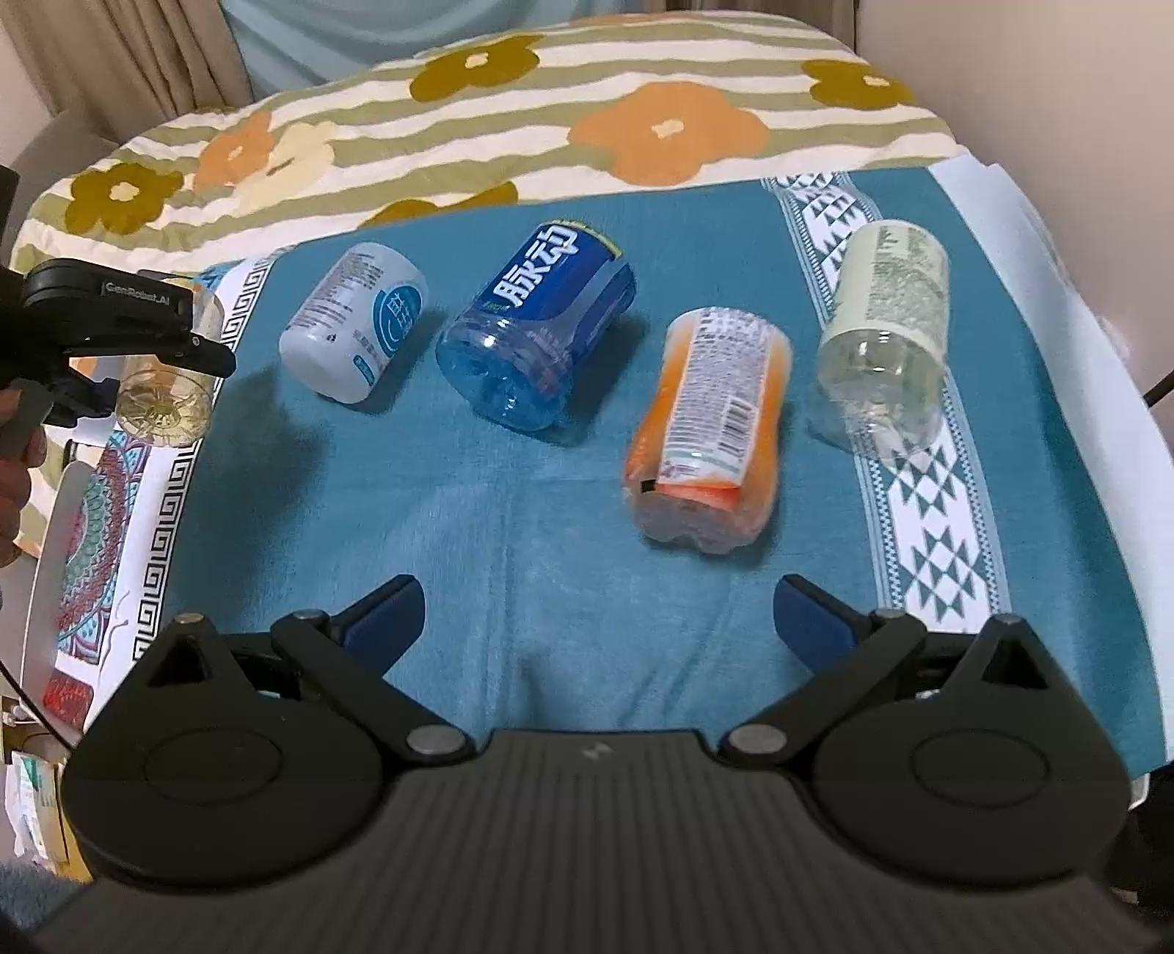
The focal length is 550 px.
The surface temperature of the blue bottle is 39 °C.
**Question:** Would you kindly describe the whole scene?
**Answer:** Several bottles lie on a teal cloth with patterned bands, in front of bedding with stripes and large flowers. A black gripper fills the bottom of the view, and another black gripper at the left is holding a clear bottle with a yellowish tint.

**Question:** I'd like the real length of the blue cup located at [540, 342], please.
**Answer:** About 103 mm

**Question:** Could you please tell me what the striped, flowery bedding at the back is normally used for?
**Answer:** Keeping warm in bed.

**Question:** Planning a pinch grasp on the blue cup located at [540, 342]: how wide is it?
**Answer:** About 55 mm

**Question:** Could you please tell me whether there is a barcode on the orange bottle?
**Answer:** Yes, there is a barcode on its label.

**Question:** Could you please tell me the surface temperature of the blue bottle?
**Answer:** The surface temperature of the blue bottle is 39 °C.

